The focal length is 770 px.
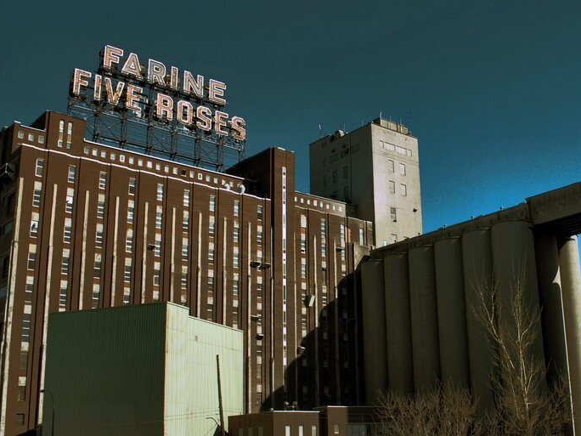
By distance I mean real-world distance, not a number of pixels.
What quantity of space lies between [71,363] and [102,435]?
8162mm

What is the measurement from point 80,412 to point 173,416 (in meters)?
9.52

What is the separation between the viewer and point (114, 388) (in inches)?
3025

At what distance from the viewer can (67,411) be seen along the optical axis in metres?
78.0

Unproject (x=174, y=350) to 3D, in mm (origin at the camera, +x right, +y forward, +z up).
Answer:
(-11724, 77930, -13406)

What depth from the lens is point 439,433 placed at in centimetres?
7627

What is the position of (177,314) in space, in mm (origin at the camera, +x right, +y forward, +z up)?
(-11599, 79432, -9899)

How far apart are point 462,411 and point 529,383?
40.3ft

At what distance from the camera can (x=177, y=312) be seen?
79.3 metres

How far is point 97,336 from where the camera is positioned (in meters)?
78.8

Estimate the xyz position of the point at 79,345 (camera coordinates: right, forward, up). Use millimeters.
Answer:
(-21719, 79129, -13117)

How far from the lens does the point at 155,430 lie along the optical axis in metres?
74.7

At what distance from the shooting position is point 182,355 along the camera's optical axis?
79003 millimetres

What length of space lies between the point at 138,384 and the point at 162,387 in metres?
2.64

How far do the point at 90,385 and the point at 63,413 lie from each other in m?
4.43

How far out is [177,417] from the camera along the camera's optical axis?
7675 cm

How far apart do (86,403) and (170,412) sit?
8731mm

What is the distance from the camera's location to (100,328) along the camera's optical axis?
79.0 meters
